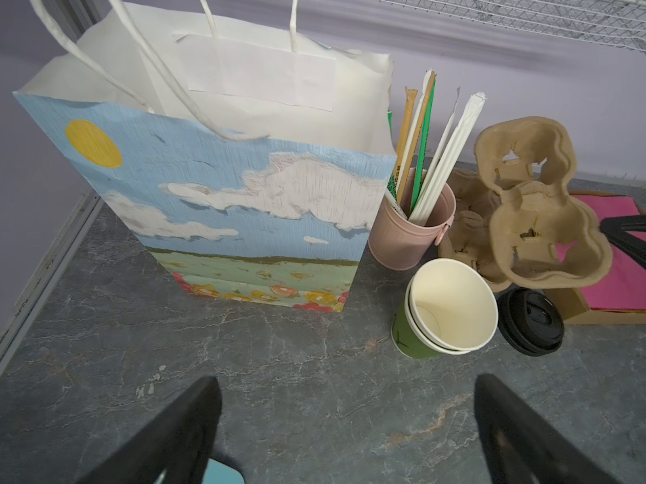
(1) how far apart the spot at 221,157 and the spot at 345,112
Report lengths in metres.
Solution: ~0.132 metres
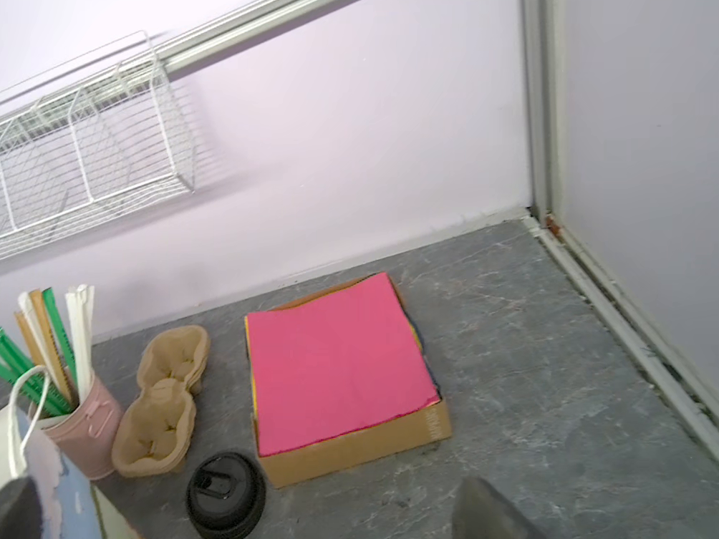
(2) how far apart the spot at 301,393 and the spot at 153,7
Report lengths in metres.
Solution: ~0.476 metres
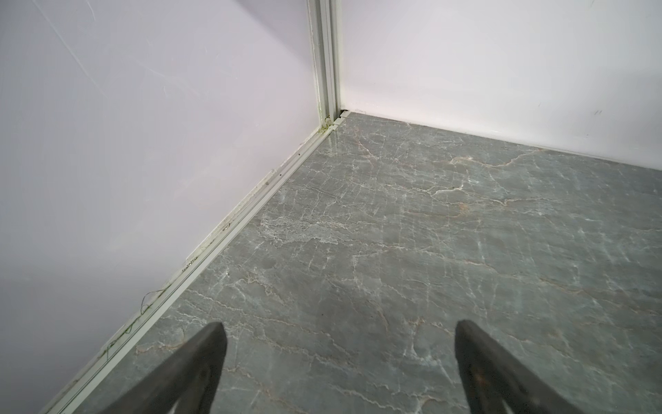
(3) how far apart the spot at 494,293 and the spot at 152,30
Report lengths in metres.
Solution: ~0.373 metres
